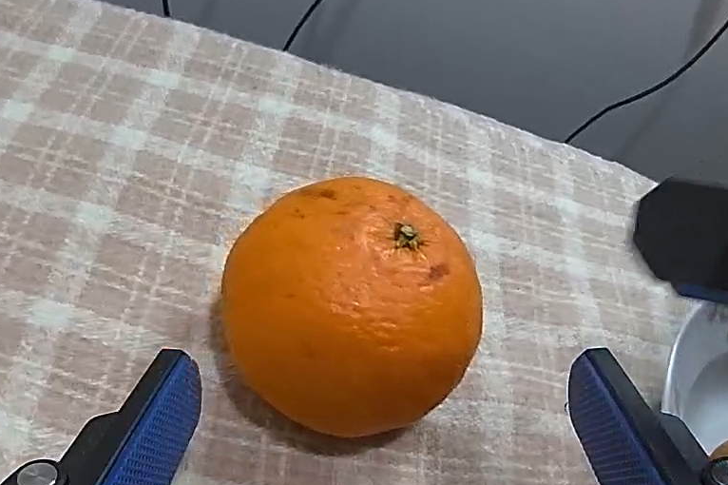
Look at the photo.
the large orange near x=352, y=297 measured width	6.9 centimetres
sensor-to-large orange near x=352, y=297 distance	13.7 centimetres
